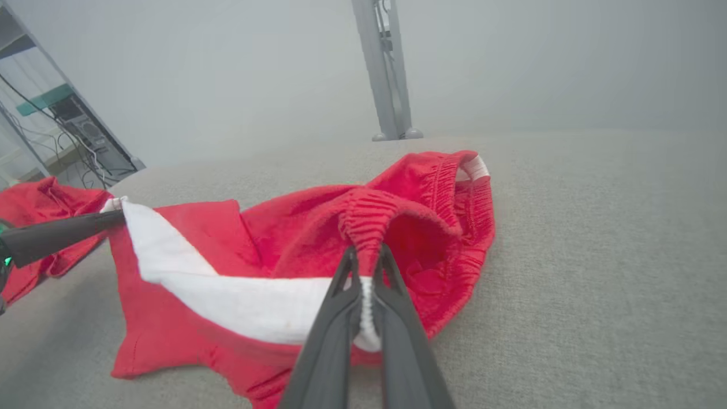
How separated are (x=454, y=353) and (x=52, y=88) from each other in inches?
66.62

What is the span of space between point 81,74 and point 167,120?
300 millimetres

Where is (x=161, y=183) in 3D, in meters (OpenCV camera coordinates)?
(-0.326, -0.034, 0.456)

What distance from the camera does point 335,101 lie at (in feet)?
2.17

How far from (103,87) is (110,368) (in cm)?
101.6

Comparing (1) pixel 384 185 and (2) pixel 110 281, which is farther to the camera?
(2) pixel 110 281

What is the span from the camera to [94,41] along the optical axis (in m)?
0.75

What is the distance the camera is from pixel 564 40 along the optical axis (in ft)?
1.53

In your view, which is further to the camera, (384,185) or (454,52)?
(454,52)

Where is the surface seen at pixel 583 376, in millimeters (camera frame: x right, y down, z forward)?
(108, 84, 129)

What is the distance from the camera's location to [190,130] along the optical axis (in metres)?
0.87

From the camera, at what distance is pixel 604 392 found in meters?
0.12

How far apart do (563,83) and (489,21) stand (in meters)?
0.17

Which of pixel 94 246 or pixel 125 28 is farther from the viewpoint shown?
pixel 125 28

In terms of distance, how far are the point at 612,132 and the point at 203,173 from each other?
52.4cm

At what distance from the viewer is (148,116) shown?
2.914 ft

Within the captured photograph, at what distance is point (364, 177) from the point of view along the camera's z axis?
0.31 m

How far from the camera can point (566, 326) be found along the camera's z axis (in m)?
0.15

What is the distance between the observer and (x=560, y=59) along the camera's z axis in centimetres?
48.3

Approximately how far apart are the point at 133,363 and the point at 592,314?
298mm

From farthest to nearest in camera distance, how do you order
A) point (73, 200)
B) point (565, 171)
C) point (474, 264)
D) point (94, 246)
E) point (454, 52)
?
point (454, 52) > point (73, 200) > point (94, 246) > point (565, 171) > point (474, 264)

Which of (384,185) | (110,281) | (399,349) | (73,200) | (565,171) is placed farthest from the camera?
(73,200)

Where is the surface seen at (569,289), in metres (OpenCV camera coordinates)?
(0.123, 0.050, 0.164)
